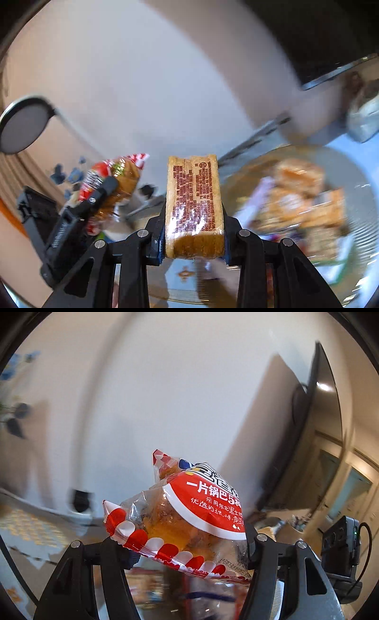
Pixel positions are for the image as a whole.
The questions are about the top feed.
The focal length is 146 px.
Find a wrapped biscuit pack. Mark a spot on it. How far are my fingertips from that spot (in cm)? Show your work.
Where the fingertips would meet: pixel (191, 206), depth ~ 12.9 cm
Wrapped biscuit pack: pixel (194, 204), depth ~ 8.5 cm
Ahead = object depth - fingertip depth = 8.5 - 12.9 = -4.4 cm
Right of the fingertips ~ 0.1 cm
Down from the fingertips ~ -1.4 cm
Straight-line distance = sqrt(ahead**2 + right**2 + down**2) = sqrt((-4.4)**2 + 0.1**2 + (-1.4)**2) = 4.6 cm
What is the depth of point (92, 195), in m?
0.11
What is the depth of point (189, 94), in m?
0.27
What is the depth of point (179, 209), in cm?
8.4
